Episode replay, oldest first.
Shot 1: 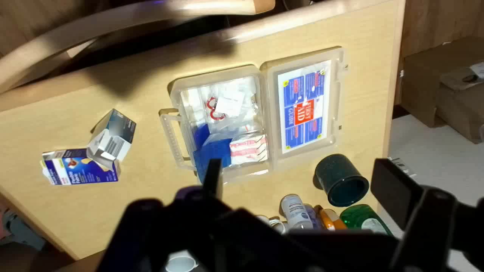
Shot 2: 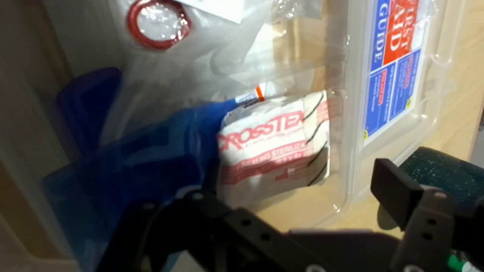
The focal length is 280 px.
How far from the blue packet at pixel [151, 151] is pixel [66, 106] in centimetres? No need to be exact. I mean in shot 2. 4 cm
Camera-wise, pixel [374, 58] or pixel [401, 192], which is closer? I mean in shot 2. pixel [401, 192]
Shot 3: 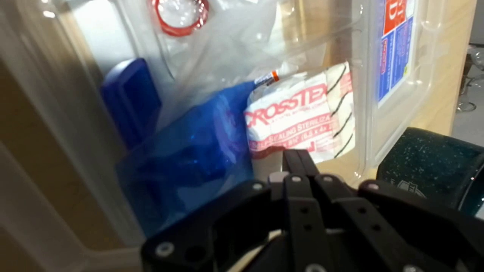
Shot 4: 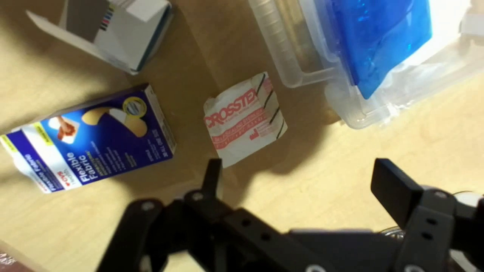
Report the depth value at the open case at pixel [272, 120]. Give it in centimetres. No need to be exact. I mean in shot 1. 59 cm
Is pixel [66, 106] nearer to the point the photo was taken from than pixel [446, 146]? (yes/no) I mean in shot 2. yes
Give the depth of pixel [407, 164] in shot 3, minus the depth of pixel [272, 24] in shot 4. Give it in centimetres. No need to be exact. 10 cm
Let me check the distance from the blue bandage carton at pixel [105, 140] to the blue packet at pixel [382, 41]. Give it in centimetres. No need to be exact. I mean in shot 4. 26 cm
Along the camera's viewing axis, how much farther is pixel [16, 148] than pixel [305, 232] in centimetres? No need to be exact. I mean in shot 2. 4 cm
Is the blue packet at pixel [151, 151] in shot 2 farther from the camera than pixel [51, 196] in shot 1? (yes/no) no
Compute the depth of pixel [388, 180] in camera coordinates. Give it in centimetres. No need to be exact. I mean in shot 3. 36 cm
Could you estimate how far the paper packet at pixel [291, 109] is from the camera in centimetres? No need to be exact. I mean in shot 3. 16 cm
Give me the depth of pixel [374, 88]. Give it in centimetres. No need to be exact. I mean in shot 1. 64 cm
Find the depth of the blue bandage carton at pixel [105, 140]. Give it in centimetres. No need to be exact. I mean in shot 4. 25 cm
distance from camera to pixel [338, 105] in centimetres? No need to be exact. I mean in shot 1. 64 cm
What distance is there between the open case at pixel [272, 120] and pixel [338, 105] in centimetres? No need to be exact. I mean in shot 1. 17 cm
